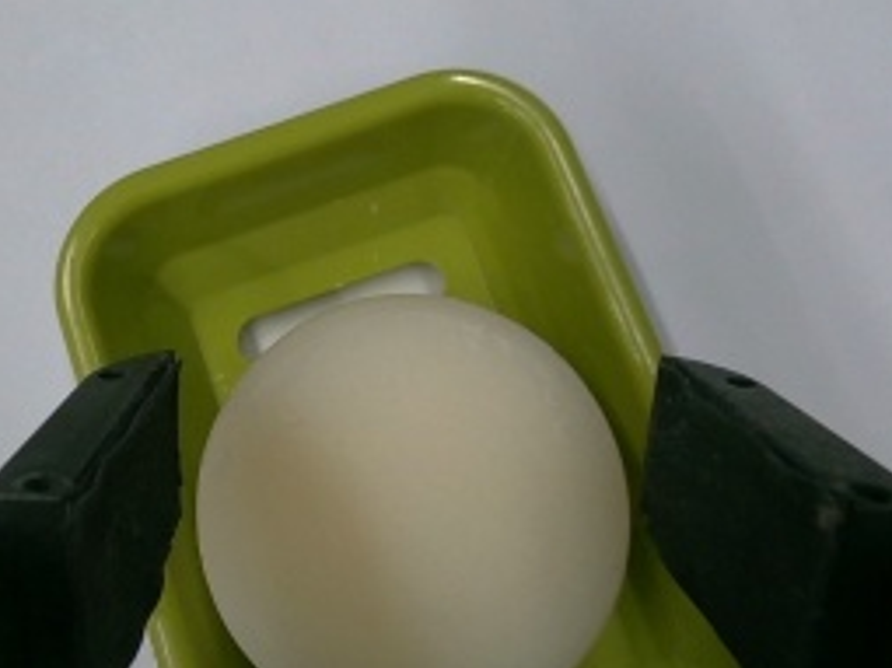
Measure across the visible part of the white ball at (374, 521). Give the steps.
Physical size ≈ 6.4 cm
Edges: (206, 582), (615, 436)
Size in pixels = √((615 − 206)² + (582 − 436)²) = 434 px
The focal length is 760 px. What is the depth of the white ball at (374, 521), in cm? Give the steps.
Depth = focal length × physical size / size in pixels = 760 × 6.4 / 434 = 11.2 cm
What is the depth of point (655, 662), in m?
0.13
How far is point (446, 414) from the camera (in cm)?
10.7
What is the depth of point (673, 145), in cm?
16.3
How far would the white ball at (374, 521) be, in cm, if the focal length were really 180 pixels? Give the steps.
Depth = focal length × physical size / size in pixels = 180 × 6.4 / 434 = 2.7 cm
